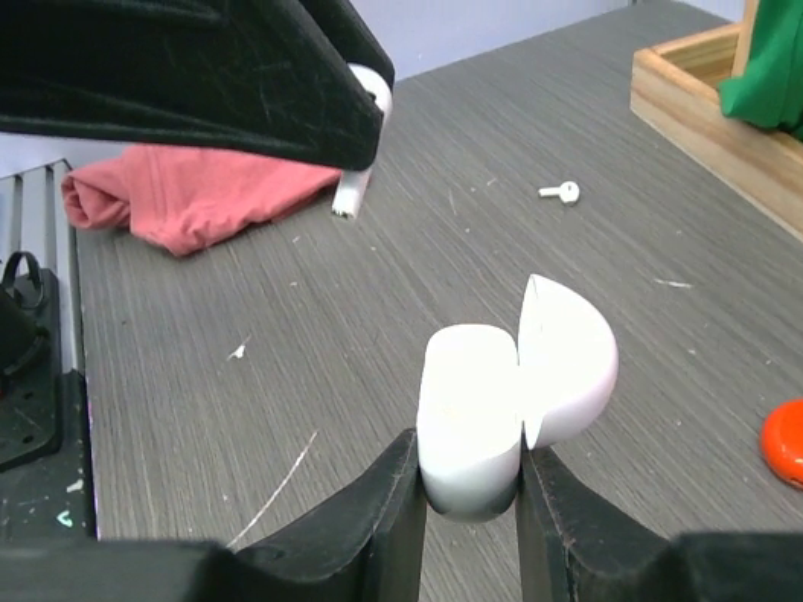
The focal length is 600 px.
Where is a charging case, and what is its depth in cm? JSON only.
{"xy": [492, 392], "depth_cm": 11.8}
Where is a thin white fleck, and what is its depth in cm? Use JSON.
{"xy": [299, 461], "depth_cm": 33.5}
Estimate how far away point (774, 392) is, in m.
0.33
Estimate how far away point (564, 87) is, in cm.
59.7
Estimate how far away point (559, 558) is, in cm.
7.3
